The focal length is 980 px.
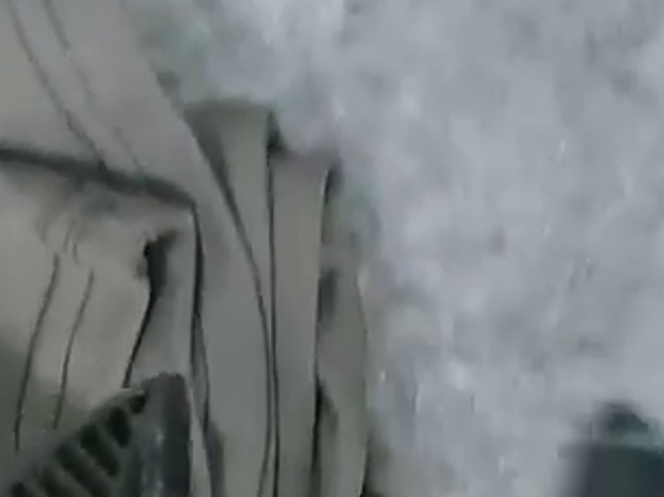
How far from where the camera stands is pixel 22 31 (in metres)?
0.172

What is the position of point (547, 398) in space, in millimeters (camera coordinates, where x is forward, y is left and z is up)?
(214, -46, -32)

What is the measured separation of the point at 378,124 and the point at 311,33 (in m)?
0.022

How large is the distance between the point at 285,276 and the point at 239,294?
0.011 metres

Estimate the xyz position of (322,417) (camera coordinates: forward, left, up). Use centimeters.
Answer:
(19.8, 0.2, -3.4)

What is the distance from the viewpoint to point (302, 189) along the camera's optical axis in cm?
19.2

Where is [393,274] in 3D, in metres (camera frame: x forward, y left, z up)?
(0.205, -0.013, -0.005)

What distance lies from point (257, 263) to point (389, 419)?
2.03 inches

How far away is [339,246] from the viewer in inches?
7.95

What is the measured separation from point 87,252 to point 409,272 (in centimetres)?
6.9

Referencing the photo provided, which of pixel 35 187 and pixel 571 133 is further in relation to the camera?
pixel 571 133

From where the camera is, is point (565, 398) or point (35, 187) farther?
point (565, 398)

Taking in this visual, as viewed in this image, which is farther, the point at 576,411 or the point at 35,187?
the point at 576,411

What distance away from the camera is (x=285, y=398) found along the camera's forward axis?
0.191 meters

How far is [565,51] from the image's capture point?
0.195 meters

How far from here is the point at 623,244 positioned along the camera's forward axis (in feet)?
0.676

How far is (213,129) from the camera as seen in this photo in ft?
0.619

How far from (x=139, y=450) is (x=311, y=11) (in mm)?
105

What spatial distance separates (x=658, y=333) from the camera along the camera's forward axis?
212 millimetres

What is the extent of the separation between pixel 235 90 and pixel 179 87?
0.037ft

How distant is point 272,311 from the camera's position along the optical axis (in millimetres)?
188
